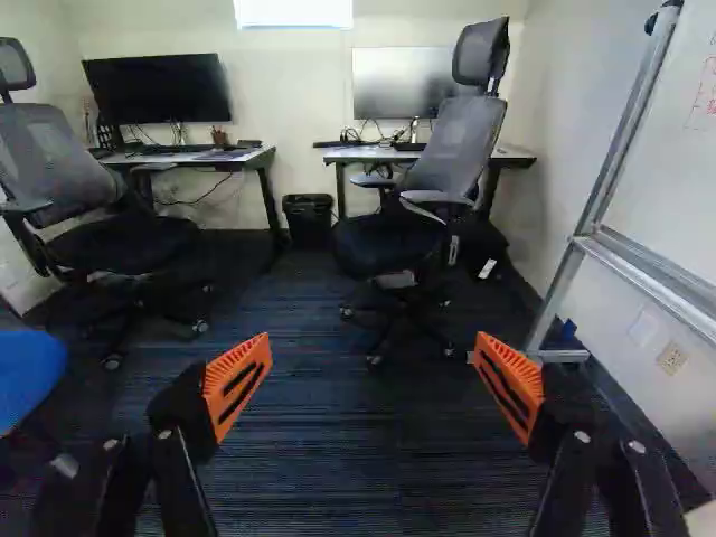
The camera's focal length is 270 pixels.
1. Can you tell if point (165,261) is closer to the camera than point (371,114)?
yep
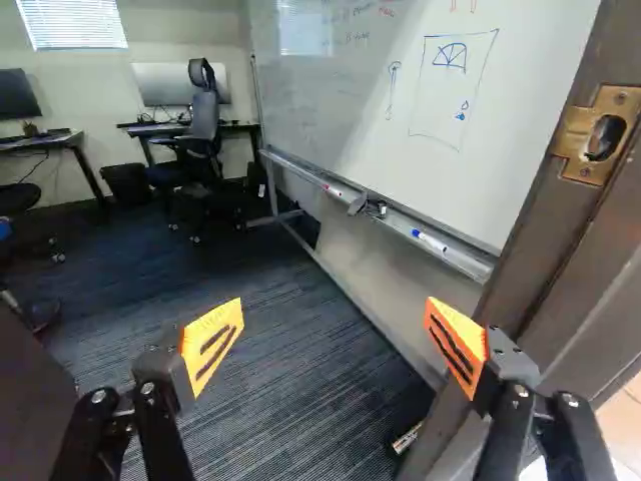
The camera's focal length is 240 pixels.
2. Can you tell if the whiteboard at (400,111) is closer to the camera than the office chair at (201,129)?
yep
